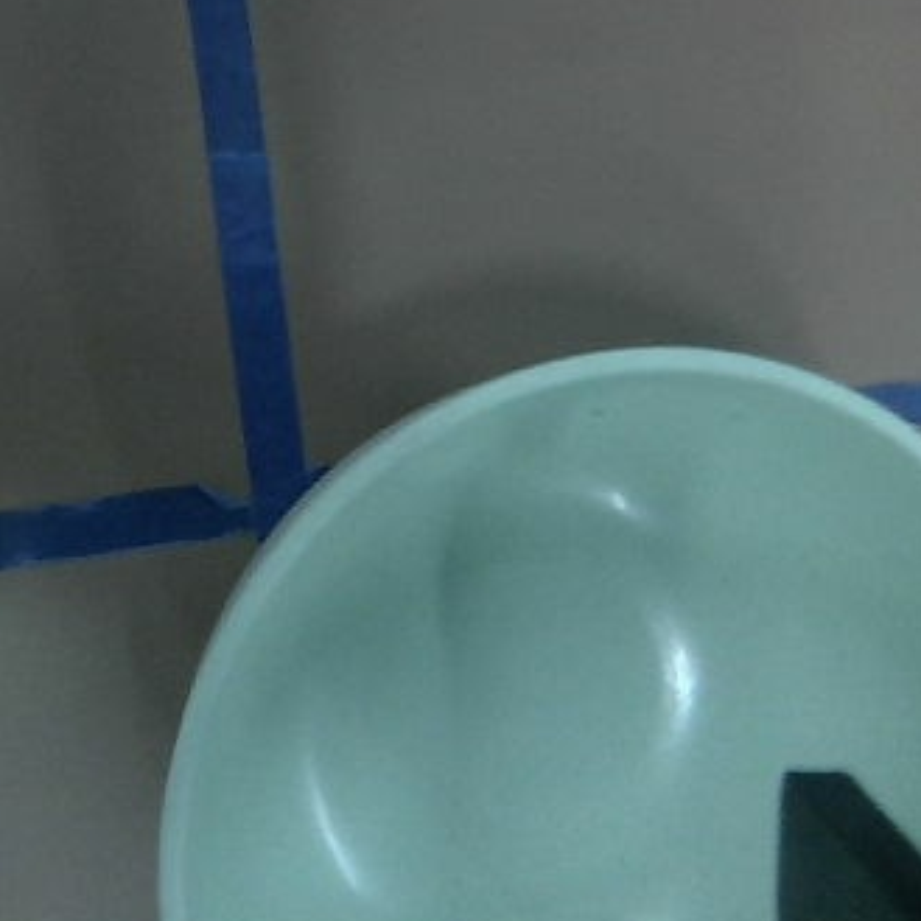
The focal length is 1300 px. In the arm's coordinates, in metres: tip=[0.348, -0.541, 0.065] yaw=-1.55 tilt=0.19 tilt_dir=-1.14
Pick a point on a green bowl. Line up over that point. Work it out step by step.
Green bowl: at (519, 678)
Spot straight below the gripper: (299, 687)
Offset right in the picture ≈ 0.040 m
Offset up in the picture ≈ -0.004 m
Picture right, in the arm's axes = (cos(yaw), sin(yaw)) = (cos(-1.55), sin(-1.55)) = (0.021, -1.000)
Picture up, in the arm's axes = (-sin(yaw), cos(yaw)) = (1.000, 0.021)
Move = offset right · picture right + offset up · picture up = 0.040 · (0.021, -1.000) + (-0.004) · (1.000, 0.021) = (-0.003, -0.040) m
Target = tip + move = (0.348, -0.541) + (-0.003, -0.040) = (0.345, -0.581) m
Distance to move = √((-0.003)² + (-0.040)²) = 0.040 m
Lined up before the move (within 0.02 m)? 0.040 ≥ 0.02, so no
